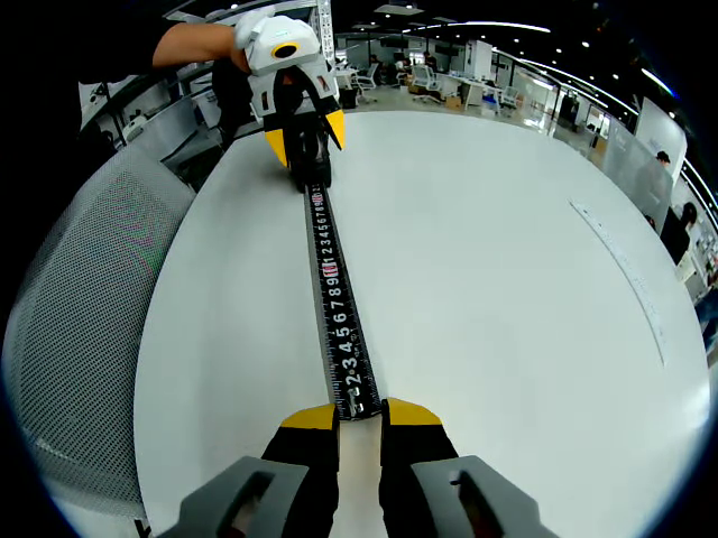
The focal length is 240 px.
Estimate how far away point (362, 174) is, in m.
0.26
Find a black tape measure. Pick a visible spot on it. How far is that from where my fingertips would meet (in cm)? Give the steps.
Where the fingertips would meet: pixel (368, 394), depth ≈ 12.5 cm
Black tape measure: pixel (357, 400), depth ≈ 10.9 cm
Forward = object depth - fingertip depth = 10.9 - 12.5 = -1.6 cm
Right of the fingertips ≈ -0.6 cm
Down from the fingertips ≈ -0.4 cm
Straight-line distance = sqrt(forward^2 + right^2 + down^2) = sqrt((-1.6)^2 + (-0.6)^2 + (-0.4)^2) = 1.8 cm
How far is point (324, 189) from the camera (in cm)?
24.2
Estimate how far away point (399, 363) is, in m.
0.14
